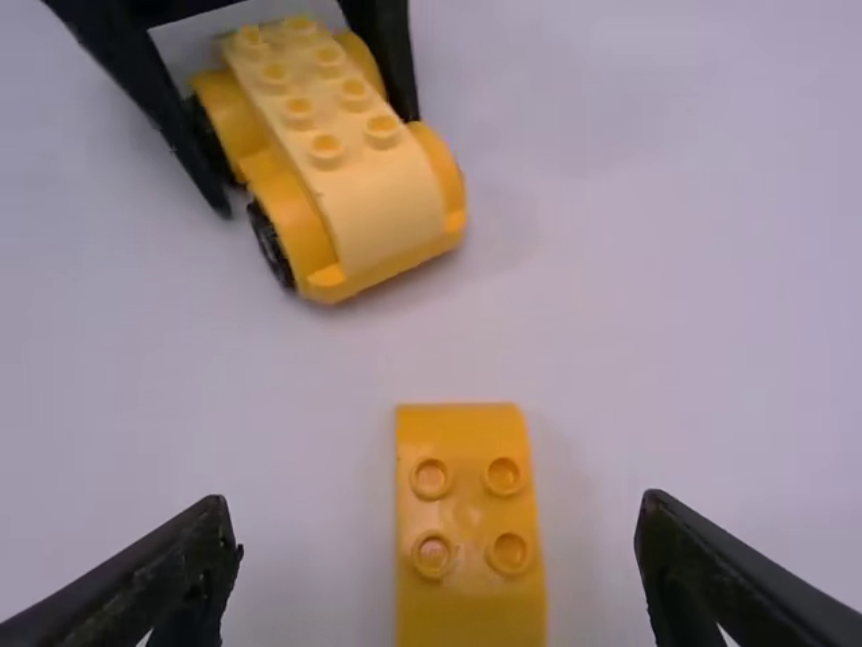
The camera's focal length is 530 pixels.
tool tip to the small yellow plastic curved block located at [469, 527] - 19 millimetres
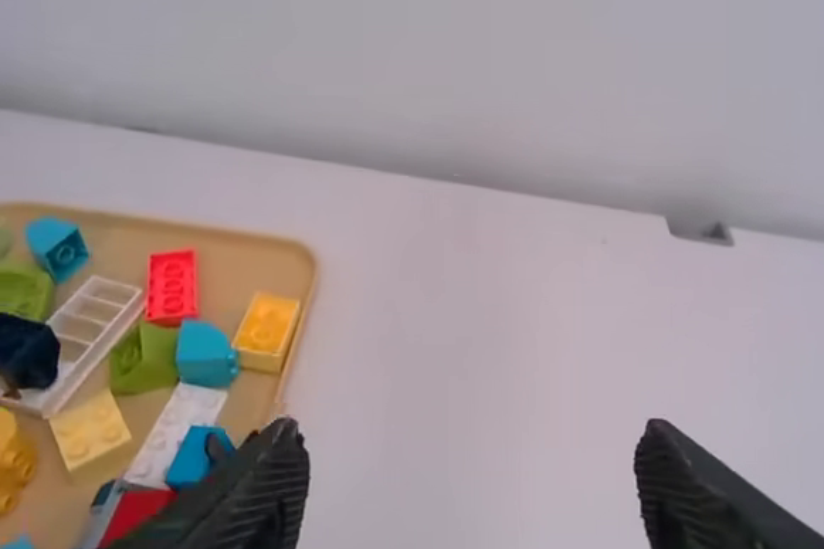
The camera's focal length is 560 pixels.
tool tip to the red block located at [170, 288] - 367 millimetres
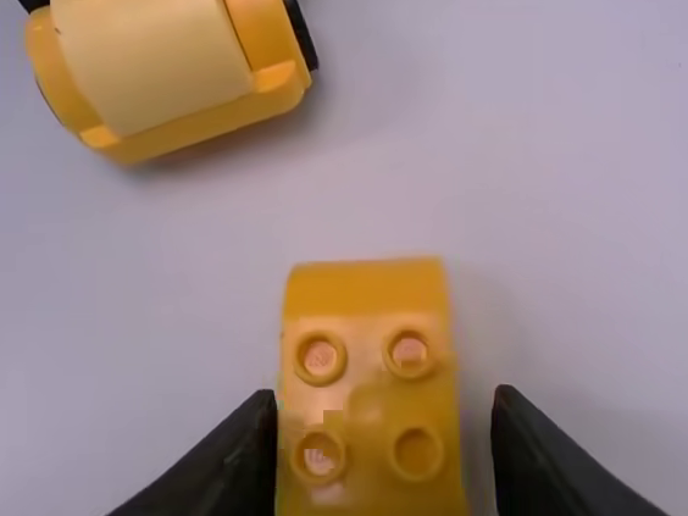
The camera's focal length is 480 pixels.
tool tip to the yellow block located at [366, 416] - 16 millimetres
